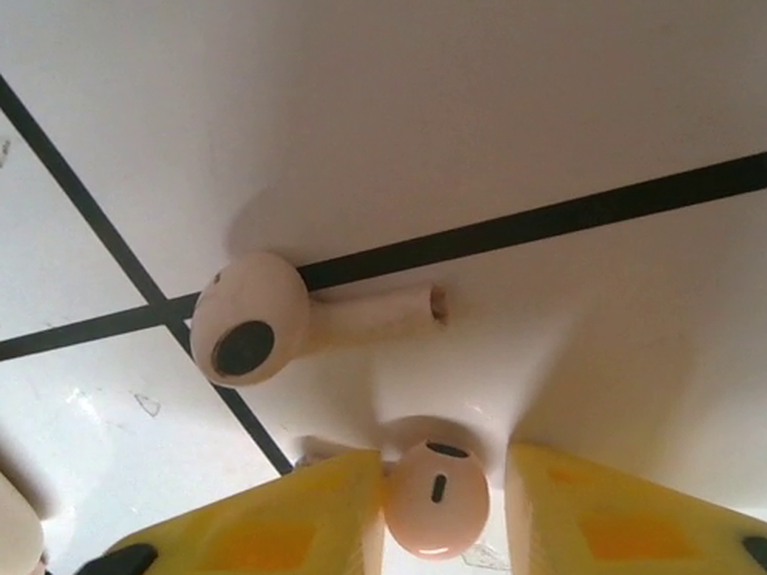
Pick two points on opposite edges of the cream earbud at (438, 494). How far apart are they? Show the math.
True span ≈ 1.6 cm
Edges: (431, 558), (444, 446)
Span in pixels = sqrt((444 - 431)^2 + (558 - 446)^2) = 113 px
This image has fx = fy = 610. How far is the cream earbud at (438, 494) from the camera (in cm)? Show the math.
Distance from the camera = focal length * true span / span in pixels = 610 * 1.6 / 113 = 8.6 cm
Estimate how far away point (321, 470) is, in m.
0.082
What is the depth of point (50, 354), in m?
0.104
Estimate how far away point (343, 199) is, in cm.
7.2
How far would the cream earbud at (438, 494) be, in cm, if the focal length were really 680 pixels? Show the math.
Distance from the camera = focal length * true span / span in pixels = 680 * 1.6 / 113 = 9.6 cm
